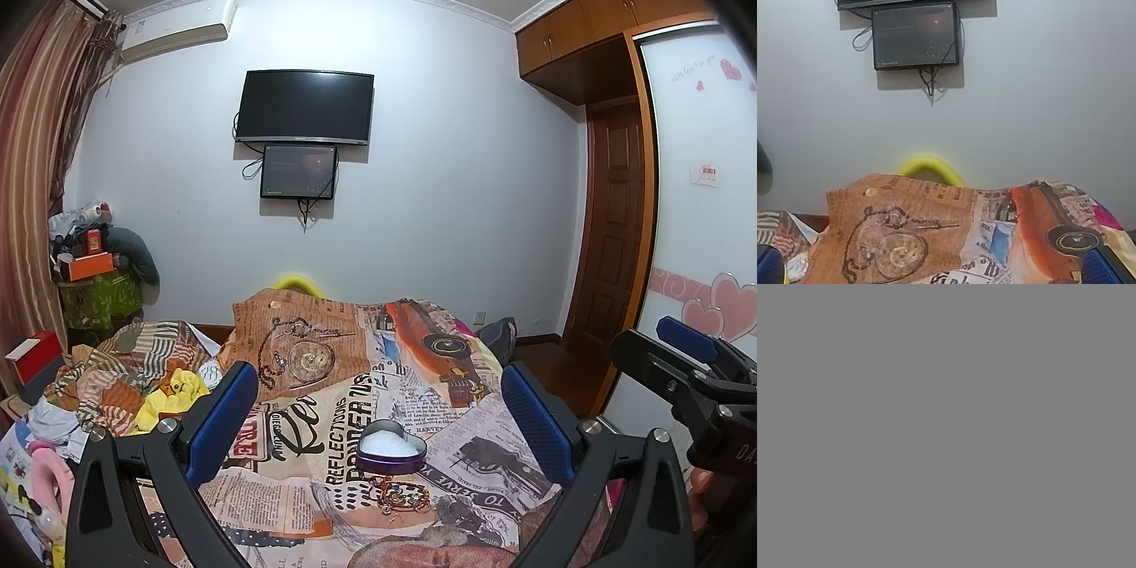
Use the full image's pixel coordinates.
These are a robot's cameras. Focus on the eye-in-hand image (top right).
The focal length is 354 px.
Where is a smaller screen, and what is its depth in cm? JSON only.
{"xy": [917, 37], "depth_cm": 153.5}
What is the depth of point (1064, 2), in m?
1.448
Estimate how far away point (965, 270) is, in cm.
64.7
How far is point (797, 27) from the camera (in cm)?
168.6
